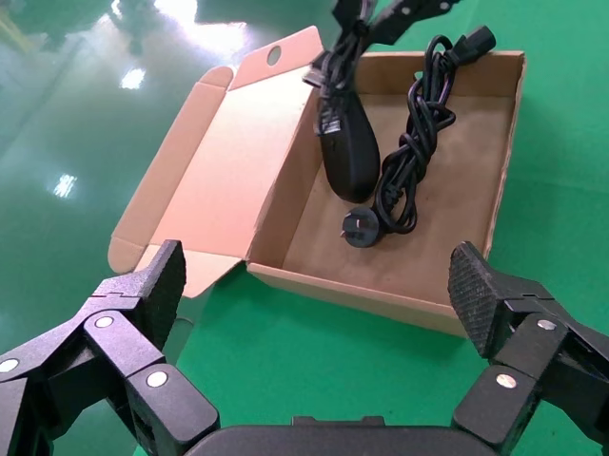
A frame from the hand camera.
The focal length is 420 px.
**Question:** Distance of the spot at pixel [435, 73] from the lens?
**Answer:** 36.2 cm.

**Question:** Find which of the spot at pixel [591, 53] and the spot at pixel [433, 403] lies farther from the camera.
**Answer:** The spot at pixel [591, 53].

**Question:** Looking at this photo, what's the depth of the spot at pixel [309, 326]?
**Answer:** 36.1 cm.

